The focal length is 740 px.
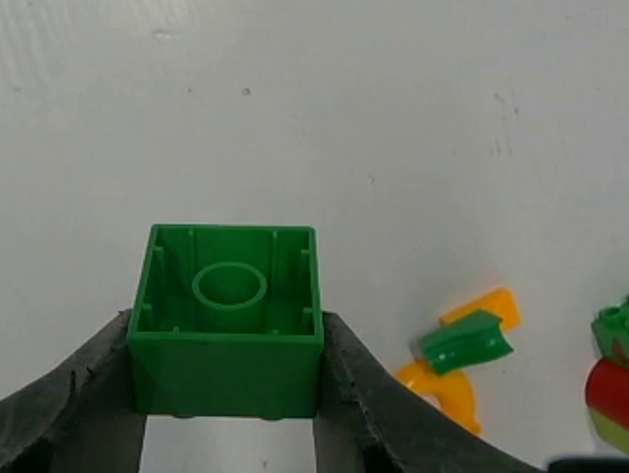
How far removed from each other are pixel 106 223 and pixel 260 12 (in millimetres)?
102

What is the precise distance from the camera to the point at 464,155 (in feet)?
1.06

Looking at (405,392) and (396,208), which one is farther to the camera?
(396,208)

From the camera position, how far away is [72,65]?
10.69 inches

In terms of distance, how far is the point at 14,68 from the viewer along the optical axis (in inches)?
10.47

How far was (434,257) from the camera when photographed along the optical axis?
32.7 centimetres

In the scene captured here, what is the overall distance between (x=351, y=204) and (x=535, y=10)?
0.373 feet

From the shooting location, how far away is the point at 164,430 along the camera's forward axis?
1.006 feet

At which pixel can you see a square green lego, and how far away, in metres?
[226,325], 0.127 metres

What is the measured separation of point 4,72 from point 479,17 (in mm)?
191

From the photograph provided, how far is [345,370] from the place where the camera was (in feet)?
0.36

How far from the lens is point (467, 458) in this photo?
78 mm

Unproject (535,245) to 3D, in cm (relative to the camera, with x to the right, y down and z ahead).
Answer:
(9.8, 0.4, 34.0)

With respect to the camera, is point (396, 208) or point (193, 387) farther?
point (396, 208)

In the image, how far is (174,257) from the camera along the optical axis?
0.14 metres

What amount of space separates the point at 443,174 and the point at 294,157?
6.6 centimetres

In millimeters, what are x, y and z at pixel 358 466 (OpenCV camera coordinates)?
(4, 24, 77)

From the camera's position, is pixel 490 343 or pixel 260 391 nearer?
pixel 260 391
